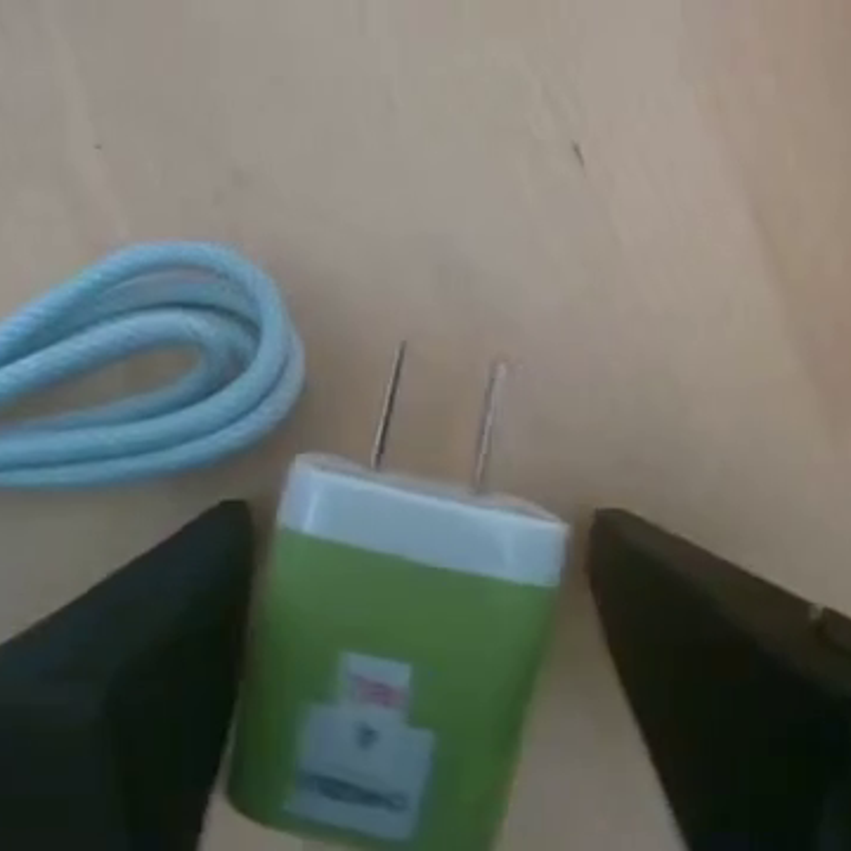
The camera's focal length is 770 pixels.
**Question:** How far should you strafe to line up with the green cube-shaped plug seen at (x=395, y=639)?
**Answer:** Looks like 0.8 cm to the left.

